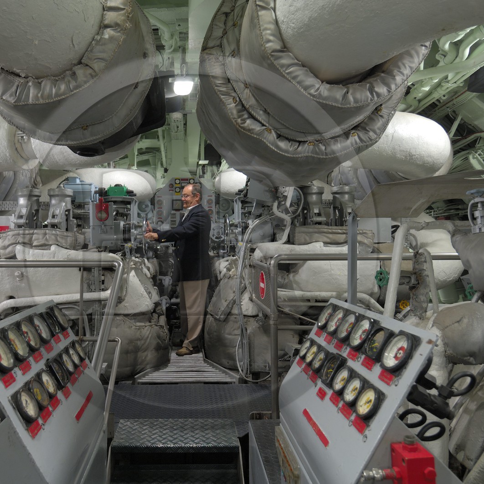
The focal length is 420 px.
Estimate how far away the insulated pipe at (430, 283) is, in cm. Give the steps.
Edge pixels: (423, 248), (438, 311)
Physical size ~ 36.9 cm
Apparent size = sqrt((438 - 423)**2 + (311 - 248)**2) = 65 px
Depth = focal length * physical size / apparent size = 420 * 36.9 / 65 = 238.4 cm
